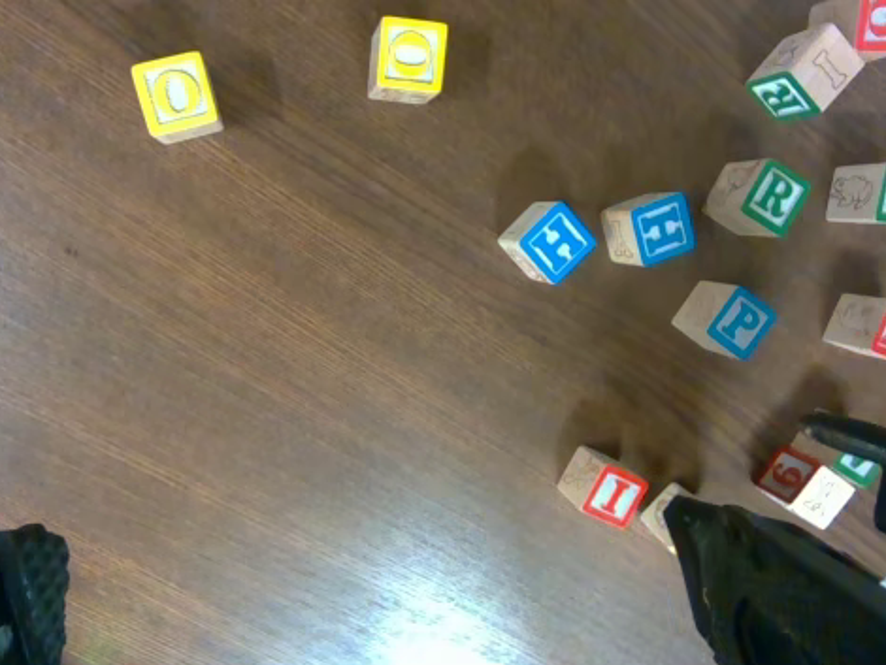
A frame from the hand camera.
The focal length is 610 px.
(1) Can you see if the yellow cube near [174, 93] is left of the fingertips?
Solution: yep
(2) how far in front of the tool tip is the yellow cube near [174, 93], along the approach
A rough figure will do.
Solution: 0.21 m along the approach axis.
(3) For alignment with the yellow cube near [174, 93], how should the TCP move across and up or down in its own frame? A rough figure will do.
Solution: It's 0.08 m left and 0.05 m up in the gripper's frame.
